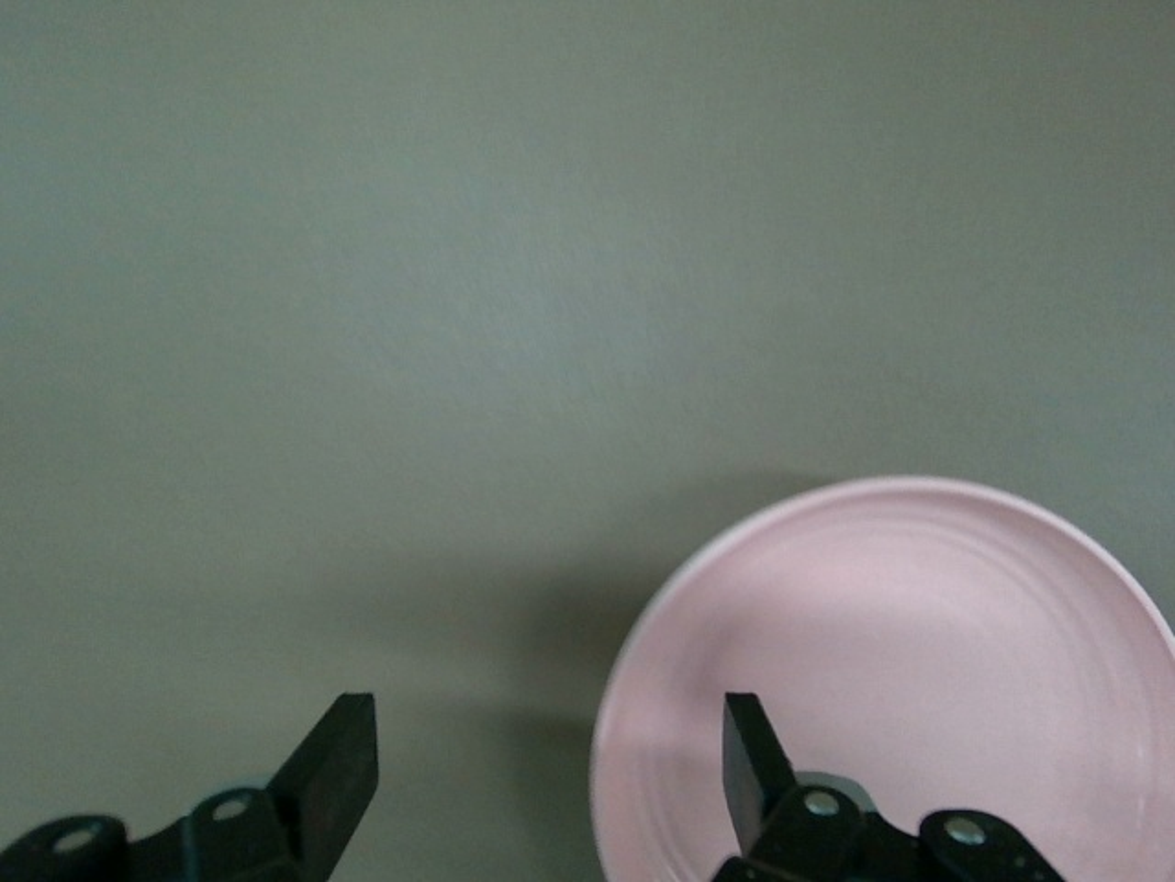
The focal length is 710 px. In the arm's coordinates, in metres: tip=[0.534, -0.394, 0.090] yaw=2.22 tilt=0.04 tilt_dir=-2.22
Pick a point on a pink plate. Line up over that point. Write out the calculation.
Pink plate: pixel (944, 651)
Where the gripper would land: (568, 606)
Gap right in the image ≈ 0.133 m
Gap up in the image ≈ -0.017 m
Image right, in the arm's axes = (cos(yaw), sin(yaw)) = (cos(2.22), sin(2.22)) = (-0.605, 0.797)
Image up, in the arm's axes = (-sin(yaw), cos(yaw)) = (-0.797, -0.605)
Move = gap right · image right + gap up · image up = 0.133 · (-0.605, 0.797) + (-0.017) · (-0.797, -0.605) = (-0.067, 0.116) m
Goal = tip + move = (0.534, -0.394) + (-0.067, 0.116) = (0.467, -0.278) m
Length of the move = √((-0.067)² + 0.116²) = 0.134 m
Already lined up (within 0.02 m)? 0.134 ≥ 0.02, so no
